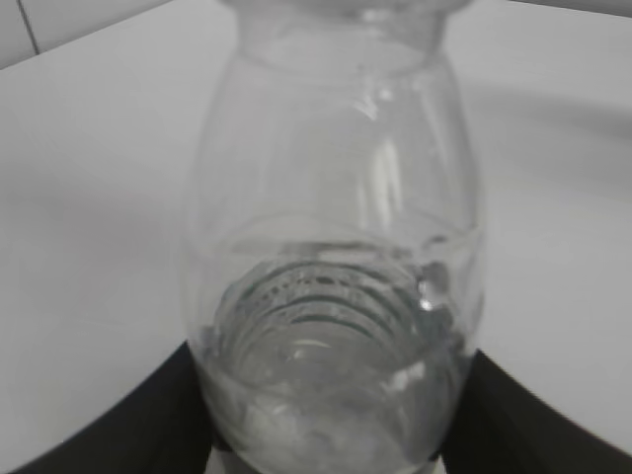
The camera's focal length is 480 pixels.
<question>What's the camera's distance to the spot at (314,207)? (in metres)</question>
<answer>Looks like 0.279 metres.</answer>
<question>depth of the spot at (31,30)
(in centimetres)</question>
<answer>39.9 centimetres or so.</answer>
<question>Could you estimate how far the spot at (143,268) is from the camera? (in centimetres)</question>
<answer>Maybe 22.8 centimetres.</answer>
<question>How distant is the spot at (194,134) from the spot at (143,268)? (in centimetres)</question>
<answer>Around 12.6 centimetres, point to point.</answer>
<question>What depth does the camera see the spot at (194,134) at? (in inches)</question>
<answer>I'd estimate 12.8 inches.</answer>
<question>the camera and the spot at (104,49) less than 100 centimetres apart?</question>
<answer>yes</answer>
